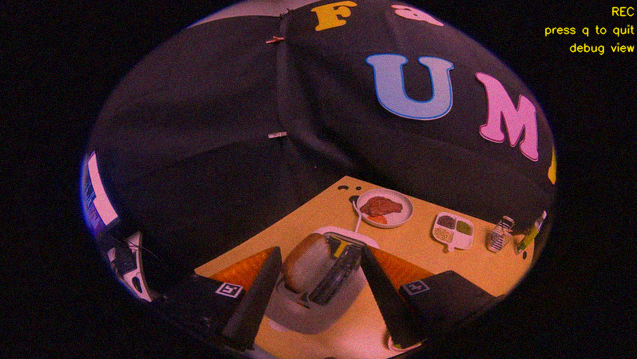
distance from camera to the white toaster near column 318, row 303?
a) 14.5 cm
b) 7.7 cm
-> a
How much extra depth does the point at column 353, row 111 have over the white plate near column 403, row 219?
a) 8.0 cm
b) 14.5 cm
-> b
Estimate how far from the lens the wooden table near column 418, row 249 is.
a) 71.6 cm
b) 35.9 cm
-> b
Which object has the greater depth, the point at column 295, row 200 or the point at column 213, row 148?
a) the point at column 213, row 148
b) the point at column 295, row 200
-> b
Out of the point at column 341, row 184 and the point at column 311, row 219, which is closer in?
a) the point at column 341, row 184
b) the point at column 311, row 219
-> b
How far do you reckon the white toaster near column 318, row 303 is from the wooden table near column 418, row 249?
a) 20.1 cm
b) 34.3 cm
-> b
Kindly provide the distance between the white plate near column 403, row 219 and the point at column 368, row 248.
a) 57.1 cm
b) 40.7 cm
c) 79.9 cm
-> b
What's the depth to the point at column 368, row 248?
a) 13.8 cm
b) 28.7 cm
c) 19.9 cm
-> a
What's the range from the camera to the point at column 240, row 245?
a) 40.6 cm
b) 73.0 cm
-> a
